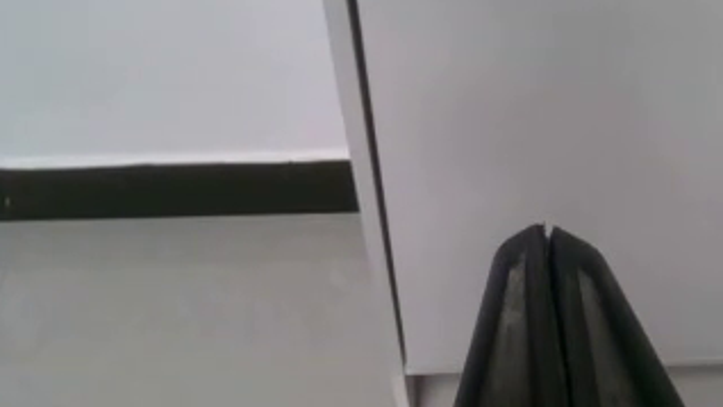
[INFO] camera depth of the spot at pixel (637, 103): 290 mm
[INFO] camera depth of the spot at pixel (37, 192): 673 mm
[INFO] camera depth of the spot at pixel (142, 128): 628 mm
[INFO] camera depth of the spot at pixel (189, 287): 648 mm
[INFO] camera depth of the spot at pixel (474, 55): 278 mm
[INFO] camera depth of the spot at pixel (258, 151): 635 mm
